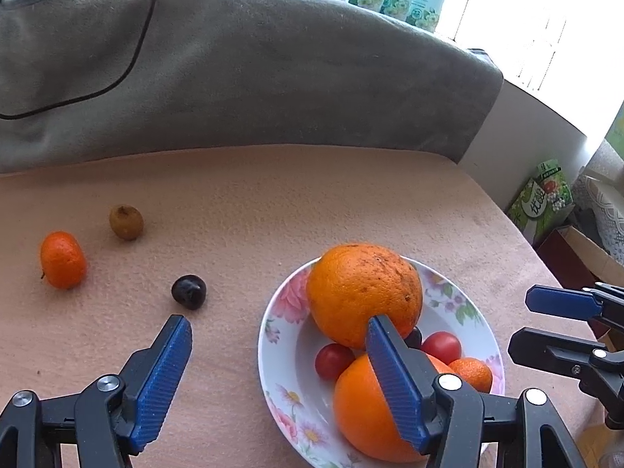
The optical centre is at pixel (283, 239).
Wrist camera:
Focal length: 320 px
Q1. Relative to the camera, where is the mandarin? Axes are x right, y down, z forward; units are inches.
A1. (-5.8, 0.6, 7.1)

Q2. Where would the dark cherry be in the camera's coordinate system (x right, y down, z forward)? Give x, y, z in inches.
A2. (-2.4, 1.4, 8.0)

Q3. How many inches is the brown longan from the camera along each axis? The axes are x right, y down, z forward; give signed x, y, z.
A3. (-4.7, -0.5, 9.0)

